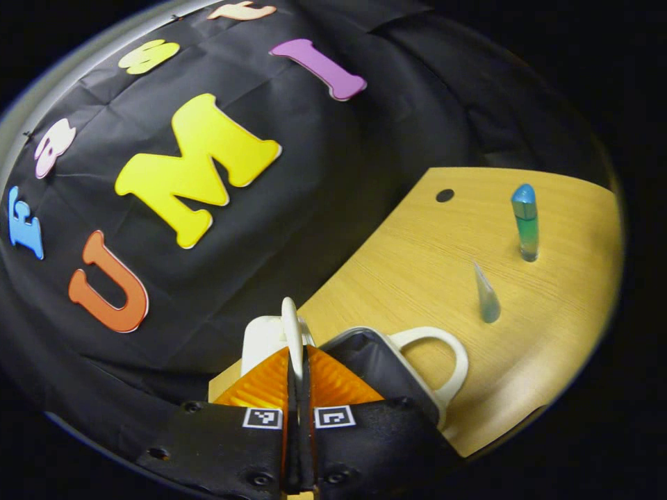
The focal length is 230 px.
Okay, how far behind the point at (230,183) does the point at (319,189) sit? About 7.4 cm.
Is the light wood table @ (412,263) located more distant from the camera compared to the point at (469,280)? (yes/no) Yes.
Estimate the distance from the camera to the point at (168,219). About 38.2 cm.
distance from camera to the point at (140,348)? About 40.7 cm.
